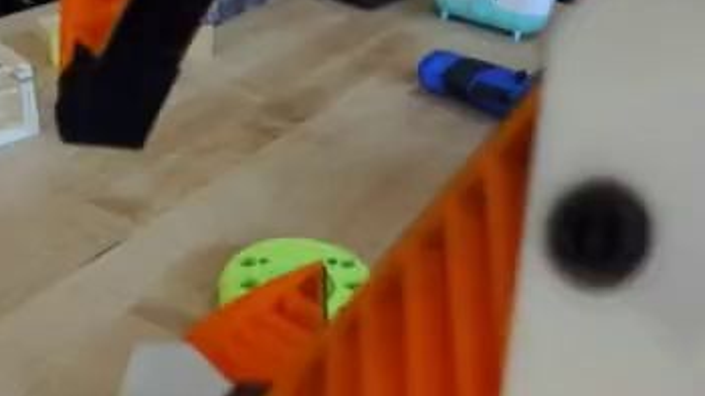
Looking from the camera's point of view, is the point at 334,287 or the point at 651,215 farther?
the point at 334,287

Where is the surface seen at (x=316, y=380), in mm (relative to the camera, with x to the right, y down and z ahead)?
(-6, 29, 116)

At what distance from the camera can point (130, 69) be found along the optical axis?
18.5 cm

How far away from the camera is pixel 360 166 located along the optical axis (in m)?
0.552

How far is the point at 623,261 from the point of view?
0.077m

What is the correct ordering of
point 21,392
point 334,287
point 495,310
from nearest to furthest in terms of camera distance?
1. point 495,310
2. point 21,392
3. point 334,287

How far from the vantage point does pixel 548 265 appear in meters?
0.083

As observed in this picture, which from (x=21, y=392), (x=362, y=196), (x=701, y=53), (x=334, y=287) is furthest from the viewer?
(x=362, y=196)

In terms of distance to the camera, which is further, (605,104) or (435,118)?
(435,118)

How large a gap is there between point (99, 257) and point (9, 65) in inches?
6.63

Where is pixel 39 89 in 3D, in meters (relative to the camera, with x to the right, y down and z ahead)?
(-0.246, -0.084, 0.580)

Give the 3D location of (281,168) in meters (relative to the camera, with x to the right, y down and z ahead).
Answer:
(-0.051, -0.021, 0.534)

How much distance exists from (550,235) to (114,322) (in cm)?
33.9

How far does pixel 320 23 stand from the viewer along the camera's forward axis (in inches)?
31.00

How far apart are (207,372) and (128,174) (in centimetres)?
36.2

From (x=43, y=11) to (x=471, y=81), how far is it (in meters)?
0.410

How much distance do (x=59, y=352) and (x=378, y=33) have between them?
52.2 cm

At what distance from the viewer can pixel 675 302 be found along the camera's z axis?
0.073 metres

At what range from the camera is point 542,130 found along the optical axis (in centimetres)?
8.4

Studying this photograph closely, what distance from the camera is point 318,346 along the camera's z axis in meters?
0.115

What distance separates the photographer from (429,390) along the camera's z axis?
101 mm

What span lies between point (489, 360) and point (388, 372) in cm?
1.7
